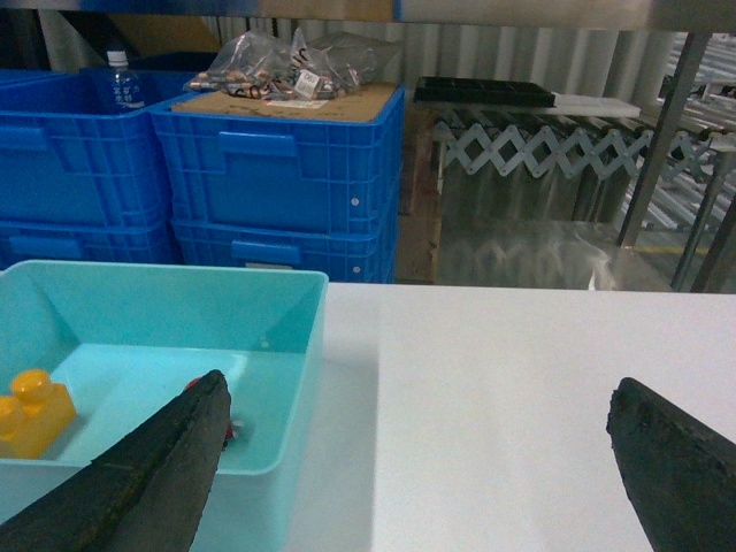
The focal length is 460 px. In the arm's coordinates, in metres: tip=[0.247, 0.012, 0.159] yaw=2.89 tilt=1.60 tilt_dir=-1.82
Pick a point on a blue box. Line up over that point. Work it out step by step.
Blue box: at (292, 346)
Spot straight below the gripper: below the image
Offset right in the image ~ -0.095 m
Offset up in the image ~ 0.324 m
Image right, in the arm's axes = (cos(yaw), sin(yaw)) = (cos(2.89), sin(2.89)) = (-0.969, 0.249)
Image up, in the arm's axes = (-sin(yaw), cos(yaw)) = (-0.249, -0.969)
Move = offset right * image right + offset up * image up = -0.095 * (-0.969, 0.249) + 0.324 * (-0.249, -0.969) = (0.011, -0.338) m
New position = tip + move = (0.247, 0.012) + (0.011, -0.338) = (0.258, -0.326) m
Length of the move = sqrt(0.011**2 + (-0.338)**2) = 0.338 m
Already lined up (within 0.02 m)? 0.338 >= 0.02, so no
